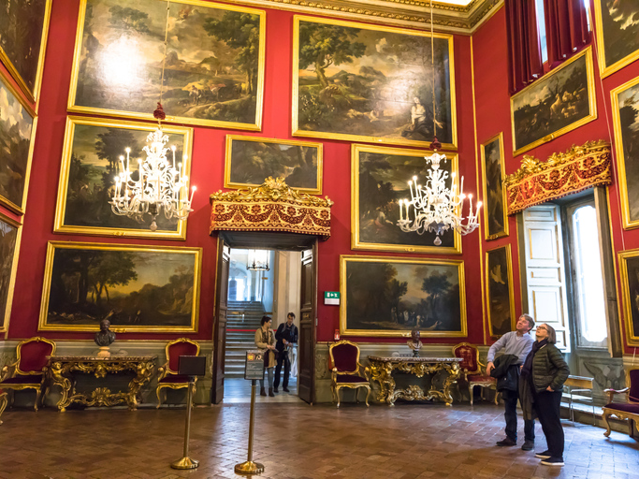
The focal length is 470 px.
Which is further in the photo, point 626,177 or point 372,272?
point 372,272

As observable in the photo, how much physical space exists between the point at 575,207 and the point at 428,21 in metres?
5.70

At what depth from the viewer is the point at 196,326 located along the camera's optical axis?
8950mm

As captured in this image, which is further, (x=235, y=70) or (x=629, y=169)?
(x=235, y=70)

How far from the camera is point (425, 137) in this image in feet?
35.3

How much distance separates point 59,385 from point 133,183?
12.7 feet

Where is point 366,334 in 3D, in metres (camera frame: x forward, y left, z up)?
(9.61, -0.95, -1.95)

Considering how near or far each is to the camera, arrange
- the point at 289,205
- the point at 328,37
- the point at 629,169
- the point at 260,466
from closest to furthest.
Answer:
1. the point at 260,466
2. the point at 629,169
3. the point at 289,205
4. the point at 328,37

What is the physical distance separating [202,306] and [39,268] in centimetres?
302

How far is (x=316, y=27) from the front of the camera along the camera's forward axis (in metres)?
10.7

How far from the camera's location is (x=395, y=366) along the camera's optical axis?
891 centimetres

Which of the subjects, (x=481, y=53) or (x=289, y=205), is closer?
(x=289, y=205)

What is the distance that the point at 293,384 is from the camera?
11.9 metres

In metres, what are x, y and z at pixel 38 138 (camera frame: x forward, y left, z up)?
(8.82, 5.38, 1.93)

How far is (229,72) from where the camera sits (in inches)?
396

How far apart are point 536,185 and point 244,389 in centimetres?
734

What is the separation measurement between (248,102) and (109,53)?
2.98 m

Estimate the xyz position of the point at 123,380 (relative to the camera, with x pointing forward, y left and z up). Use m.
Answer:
(8.32, 3.52, -2.53)

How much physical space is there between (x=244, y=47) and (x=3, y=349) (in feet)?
24.8

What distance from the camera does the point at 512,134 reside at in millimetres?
9729

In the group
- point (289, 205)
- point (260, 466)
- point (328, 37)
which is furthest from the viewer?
point (328, 37)

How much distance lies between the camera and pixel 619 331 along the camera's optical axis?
7.07 m

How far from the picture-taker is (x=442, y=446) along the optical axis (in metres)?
5.59
